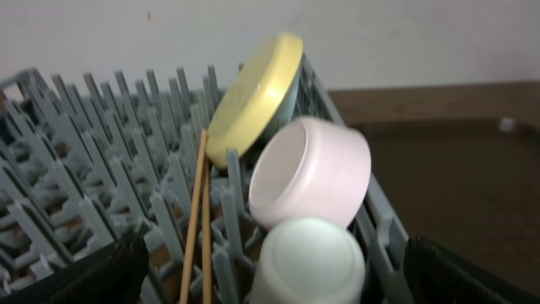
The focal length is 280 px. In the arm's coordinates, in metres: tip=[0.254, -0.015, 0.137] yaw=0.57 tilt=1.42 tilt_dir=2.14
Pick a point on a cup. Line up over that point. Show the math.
Cup: at (308, 257)
Where the gripper would land: below the picture
Error right in the picture ≈ 0.019 m
Error up in the picture ≈ 0.031 m
Picture right, in the arm's axes = (cos(yaw), sin(yaw)) = (cos(0.57), sin(0.57)) = (0.842, 0.540)
Picture up, in the arm's axes = (-sin(yaw), cos(yaw)) = (-0.540, 0.842)
Move = error right × picture right + error up × picture up = 0.019 × (0.842, 0.540) + 0.031 × (-0.540, 0.842) = (-0.001, 0.036) m
Goal = tip + move = (0.254, -0.015) + (-0.001, 0.036) = (0.253, 0.021) m
Length of the move = √((-0.001)² + 0.036²) = 0.036 m
Lined up to begin with (within 0.02 m)? 0.036 ≥ 0.02, so no
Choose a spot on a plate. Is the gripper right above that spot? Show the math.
Plate: at (254, 97)
Where the gripper would land: below the picture
Error right in the picture ≈ -0.017 m
Error up in the picture ≈ 0.184 m
Picture right, in the arm's axes = (cos(yaw), sin(yaw)) = (cos(0.57), sin(0.57)) = (0.842, 0.540)
Picture up, in the arm's axes = (-sin(yaw), cos(yaw)) = (-0.540, 0.842)
Move = error right × picture right + error up × picture up = -0.017 × (0.842, 0.540) + 0.184 × (-0.540, 0.842) = (-0.114, 0.146) m
Goal = tip + move = (0.254, -0.015) + (-0.114, 0.146) = (0.140, 0.131) m
Length of the move = √((-0.114)² + 0.146²) = 0.185 m
Lined up (within 0.02 m)? 0.185 ≥ 0.02, so no
